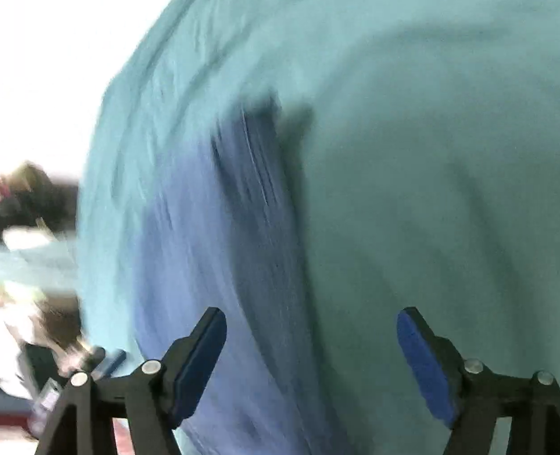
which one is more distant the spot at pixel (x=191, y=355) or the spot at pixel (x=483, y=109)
the spot at pixel (x=483, y=109)
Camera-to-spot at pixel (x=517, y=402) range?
4.3 cm
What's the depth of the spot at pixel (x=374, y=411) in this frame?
16.2 cm
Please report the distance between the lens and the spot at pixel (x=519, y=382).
4.9 cm
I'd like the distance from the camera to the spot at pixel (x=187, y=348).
8.3 cm
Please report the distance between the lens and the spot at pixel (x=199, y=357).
8.3 cm
